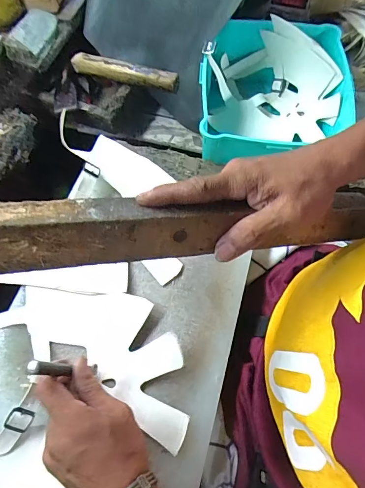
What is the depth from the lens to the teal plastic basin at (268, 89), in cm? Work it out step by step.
Opposite edges: (200, 87), (354, 87)
Real size across the view: about 28.3 cm
Size in the image = 354 - 200 = 154 px
Focal length: about 370 px
Distance = focal length * real size / size in the image = 370 * 28.3 / 154 = 68.0 cm
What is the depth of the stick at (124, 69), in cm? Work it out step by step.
Opposite edges: (71, 60), (178, 84)
Real size across the view: about 19.7 cm
Size in the image = sqrt((178 - 71)^2 + (84 - 60)^2) = 110 px
Distance = focal length * real size / size in the image = 370 * 19.7 / 110 = 66.3 cm
